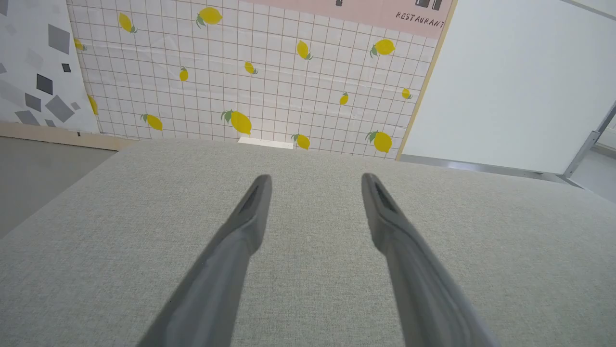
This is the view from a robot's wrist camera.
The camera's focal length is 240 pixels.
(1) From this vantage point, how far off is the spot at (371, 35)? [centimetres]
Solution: ~80.3 centimetres
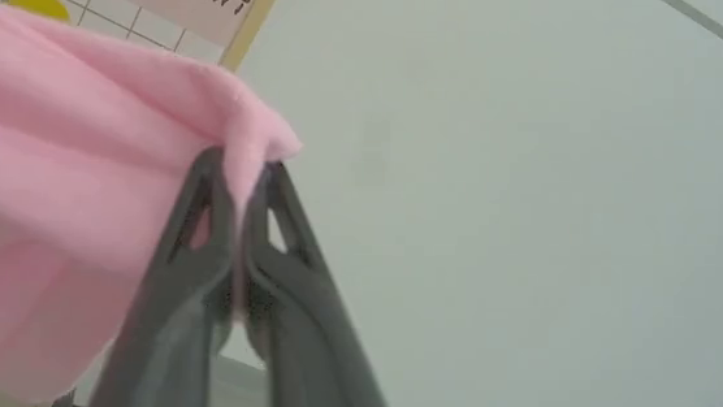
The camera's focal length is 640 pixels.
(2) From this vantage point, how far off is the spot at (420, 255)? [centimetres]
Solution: ~104.1 centimetres
